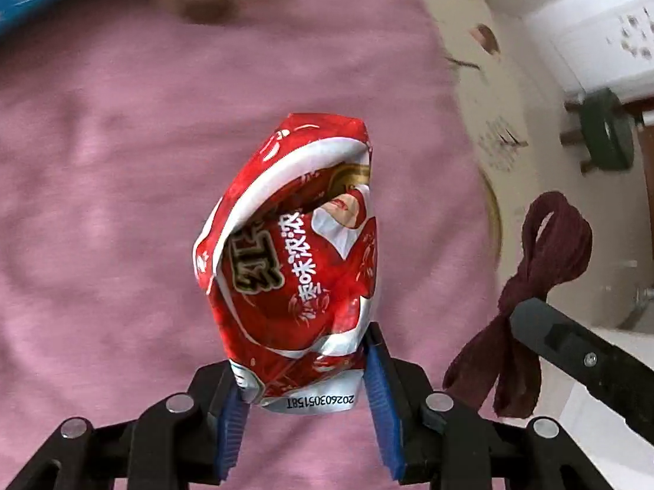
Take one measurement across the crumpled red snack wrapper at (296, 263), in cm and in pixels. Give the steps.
Physical size ≈ 4.6 cm
Opposite edges: (192, 263), (377, 263)
Size in pixels = 377 − 192 = 185 px
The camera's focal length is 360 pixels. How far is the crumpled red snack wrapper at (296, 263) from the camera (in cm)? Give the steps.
Distance = focal length × physical size ÷ size in pixels = 360 × 4.6 ÷ 185 = 9.0 cm
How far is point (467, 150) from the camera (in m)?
0.24
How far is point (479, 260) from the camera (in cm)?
23.7
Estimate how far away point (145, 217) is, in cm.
15.7
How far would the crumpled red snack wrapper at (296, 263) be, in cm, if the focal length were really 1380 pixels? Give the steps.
Distance = focal length × physical size ÷ size in pixels = 1380 × 4.6 ÷ 185 = 34.3 cm
